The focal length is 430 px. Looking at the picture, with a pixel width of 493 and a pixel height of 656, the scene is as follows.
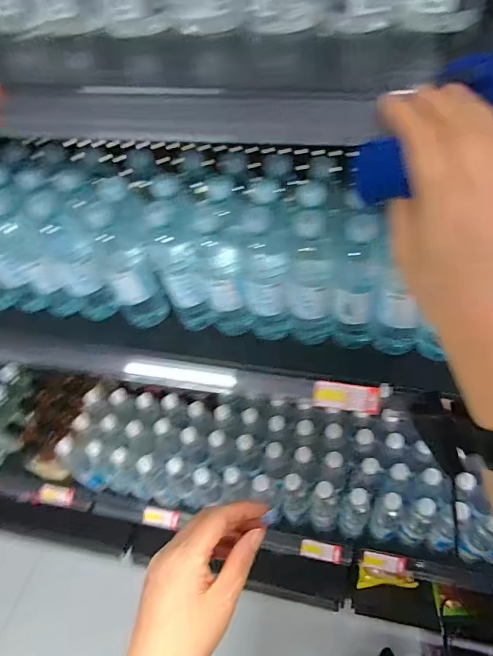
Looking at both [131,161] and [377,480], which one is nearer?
[131,161]

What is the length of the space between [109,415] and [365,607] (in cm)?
89.1

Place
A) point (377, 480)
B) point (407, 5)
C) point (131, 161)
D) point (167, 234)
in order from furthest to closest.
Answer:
point (377, 480)
point (131, 161)
point (167, 234)
point (407, 5)

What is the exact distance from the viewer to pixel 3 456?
4.326 ft

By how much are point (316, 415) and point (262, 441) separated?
0.477 ft

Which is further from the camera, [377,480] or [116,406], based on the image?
[116,406]

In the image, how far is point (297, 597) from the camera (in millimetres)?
1203

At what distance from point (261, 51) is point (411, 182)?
0.268 m

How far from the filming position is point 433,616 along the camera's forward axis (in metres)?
1.088

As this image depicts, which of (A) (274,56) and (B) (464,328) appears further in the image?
(A) (274,56)

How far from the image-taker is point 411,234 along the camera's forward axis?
27.0 centimetres

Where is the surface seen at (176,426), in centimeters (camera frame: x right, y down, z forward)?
(-16.3, 24.0, 104.6)

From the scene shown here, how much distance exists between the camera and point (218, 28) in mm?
436

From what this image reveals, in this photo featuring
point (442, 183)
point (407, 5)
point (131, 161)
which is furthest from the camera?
point (131, 161)

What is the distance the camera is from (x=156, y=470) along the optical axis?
107.2 cm

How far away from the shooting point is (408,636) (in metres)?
1.101

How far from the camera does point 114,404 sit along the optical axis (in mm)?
1084

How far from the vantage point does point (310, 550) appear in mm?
995

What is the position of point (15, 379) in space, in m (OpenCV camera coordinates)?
(-0.641, 0.150, 1.282)

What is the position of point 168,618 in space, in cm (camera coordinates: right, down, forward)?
(-5.4, 20.4, 30.0)

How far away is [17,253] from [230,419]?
55.5 centimetres

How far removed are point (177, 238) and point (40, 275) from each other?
266mm

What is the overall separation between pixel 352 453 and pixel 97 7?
34.19 inches
